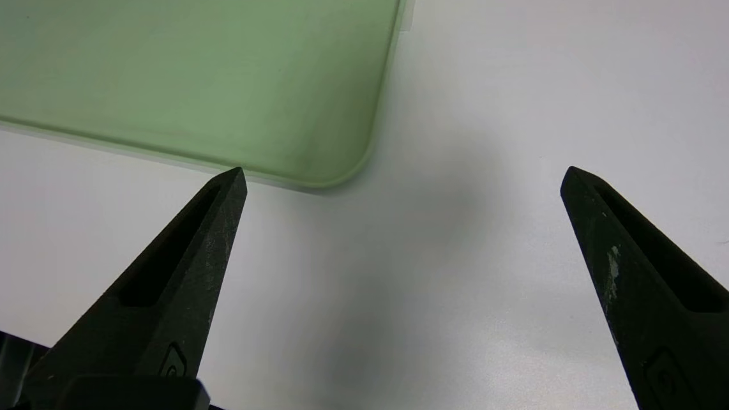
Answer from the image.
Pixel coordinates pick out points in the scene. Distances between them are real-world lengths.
1. Checking: how far is the point at (664,227) from the point at (579,143)?
6.1cm
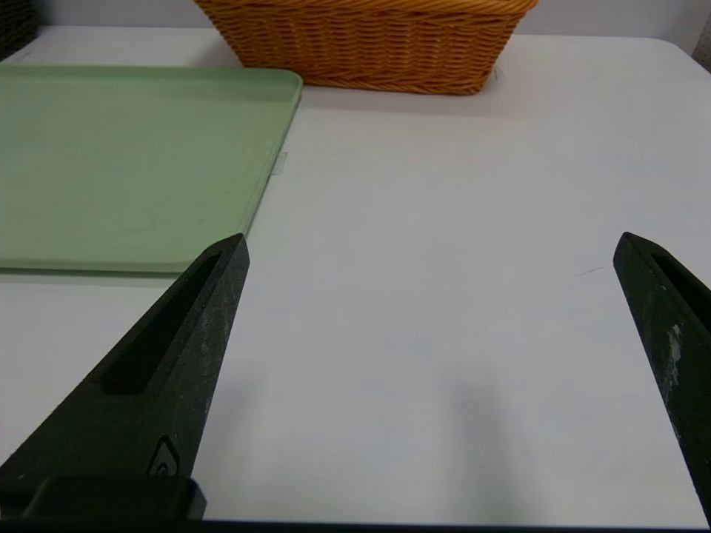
2. Checking: how far is the point at (609,195) from the point at (453,473)?
22.5cm
